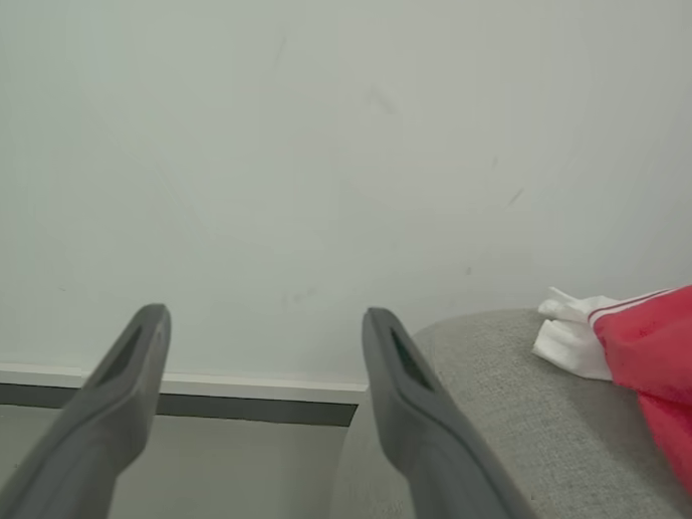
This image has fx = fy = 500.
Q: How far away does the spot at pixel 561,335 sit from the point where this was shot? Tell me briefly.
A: Depth: 28.1 centimeters.
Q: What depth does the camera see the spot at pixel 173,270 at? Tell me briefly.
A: 56.2 centimeters from the camera.
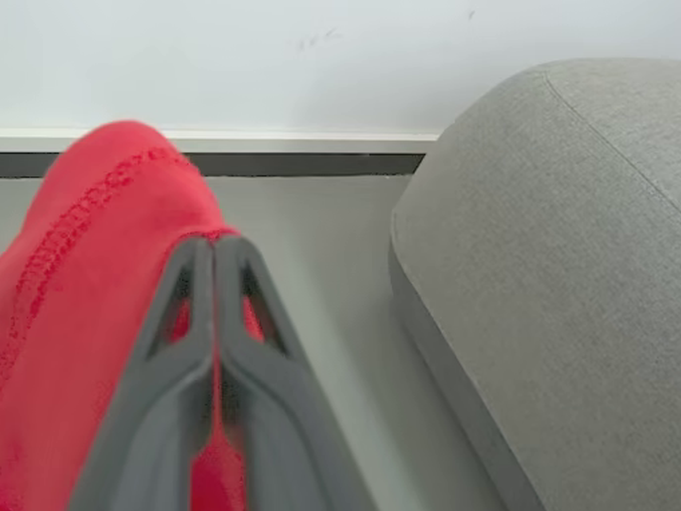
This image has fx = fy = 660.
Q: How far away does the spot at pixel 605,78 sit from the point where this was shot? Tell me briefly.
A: Depth: 58.1 centimeters.
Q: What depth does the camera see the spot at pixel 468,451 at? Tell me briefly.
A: 70.2 centimeters from the camera.
